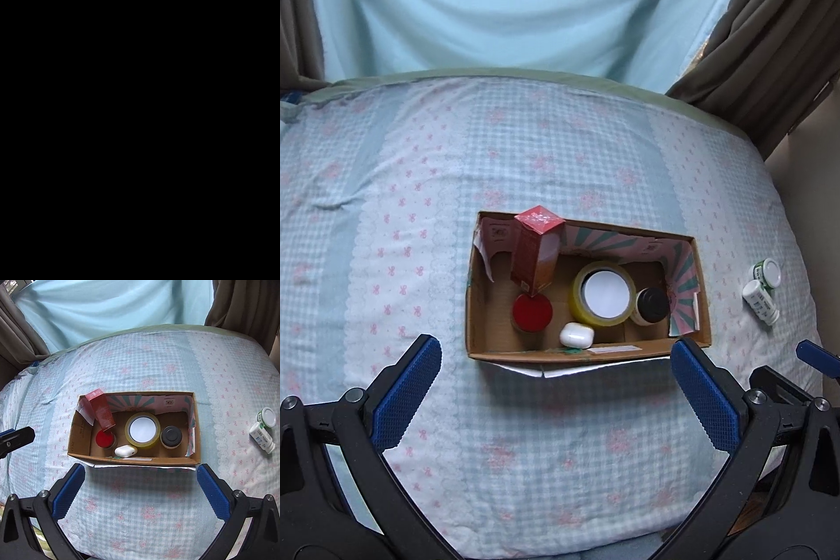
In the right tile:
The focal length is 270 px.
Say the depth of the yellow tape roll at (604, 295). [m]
0.380
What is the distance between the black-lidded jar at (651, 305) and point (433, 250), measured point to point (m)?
0.333
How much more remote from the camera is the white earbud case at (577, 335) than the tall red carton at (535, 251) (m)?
0.050
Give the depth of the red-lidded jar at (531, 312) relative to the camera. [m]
0.349
